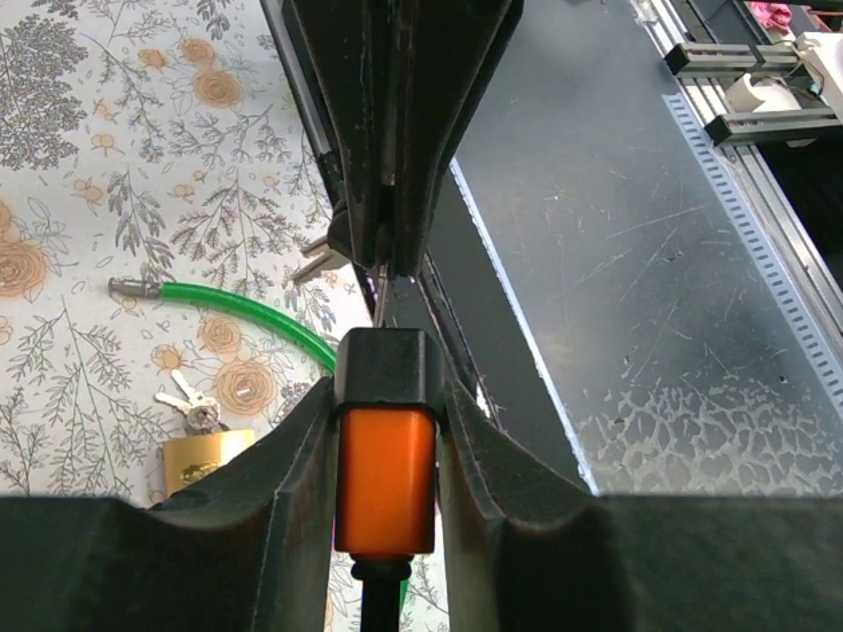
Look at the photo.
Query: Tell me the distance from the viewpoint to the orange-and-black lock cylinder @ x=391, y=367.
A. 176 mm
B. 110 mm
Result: B
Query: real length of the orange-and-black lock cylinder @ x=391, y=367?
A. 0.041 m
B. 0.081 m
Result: A
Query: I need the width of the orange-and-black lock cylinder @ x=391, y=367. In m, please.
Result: 0.017 m
